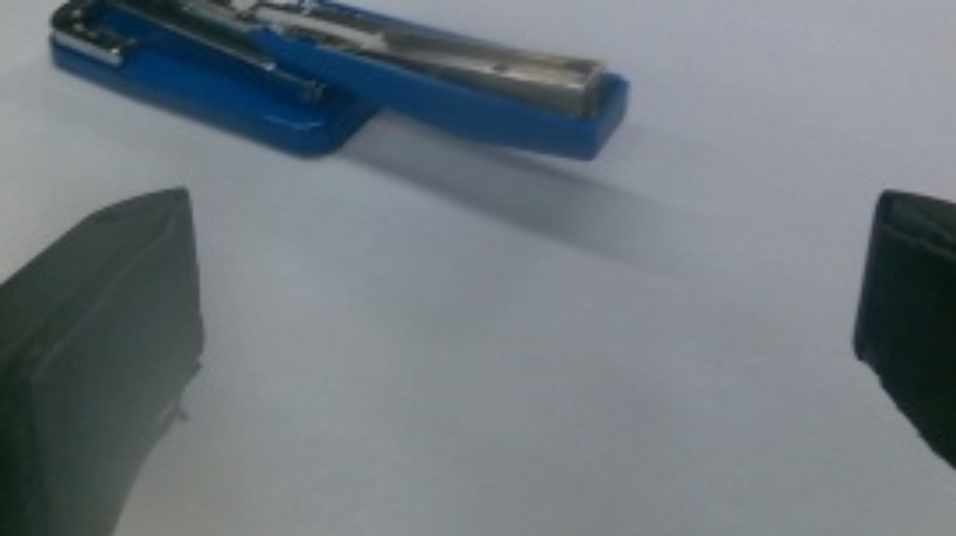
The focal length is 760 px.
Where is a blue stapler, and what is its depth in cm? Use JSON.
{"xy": [281, 71], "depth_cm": 23.6}
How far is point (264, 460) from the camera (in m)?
0.161
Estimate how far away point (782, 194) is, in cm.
20.9
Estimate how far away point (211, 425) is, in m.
0.168
